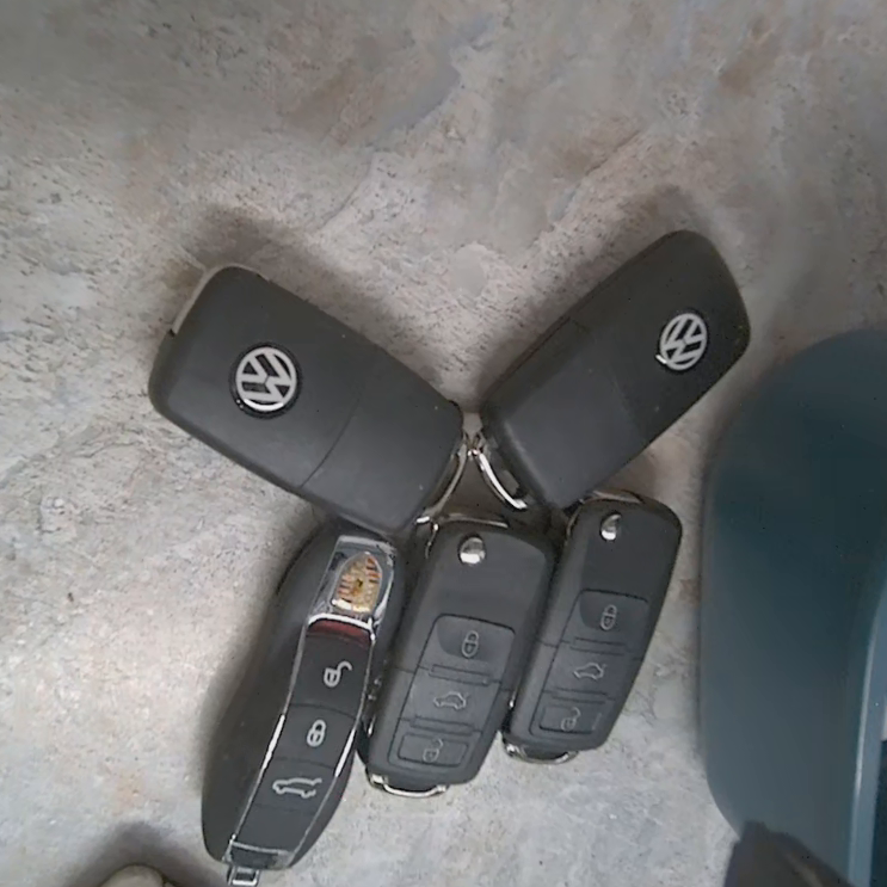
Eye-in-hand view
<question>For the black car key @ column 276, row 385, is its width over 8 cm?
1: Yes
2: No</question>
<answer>2: No</answer>
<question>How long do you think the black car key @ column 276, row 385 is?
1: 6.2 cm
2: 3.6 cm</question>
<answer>1: 6.2 cm</answer>
